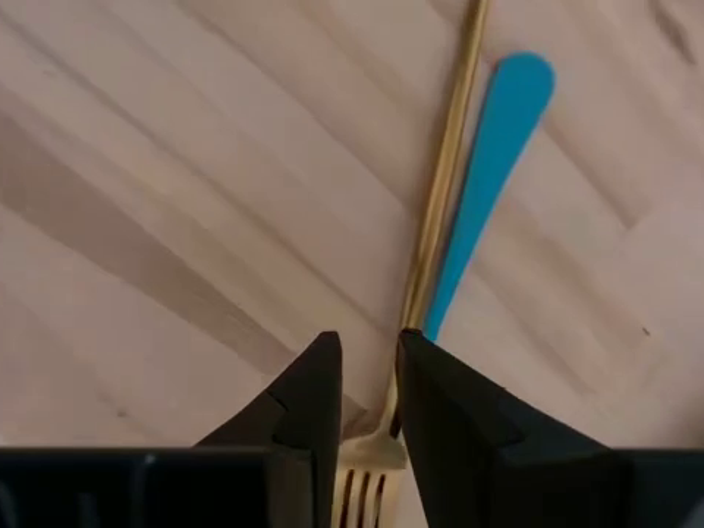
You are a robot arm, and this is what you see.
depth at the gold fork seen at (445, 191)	6.5 inches
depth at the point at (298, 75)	6.0 inches
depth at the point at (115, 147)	5.9 inches
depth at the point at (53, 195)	5.9 inches
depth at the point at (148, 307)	6.4 inches
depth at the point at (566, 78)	6.5 inches
